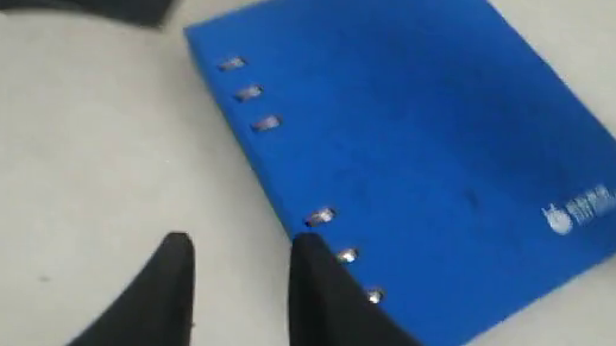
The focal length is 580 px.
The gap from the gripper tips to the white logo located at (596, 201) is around 0.186 m.
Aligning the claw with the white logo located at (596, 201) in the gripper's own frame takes 0.142 m to the right and 0.045 m down.
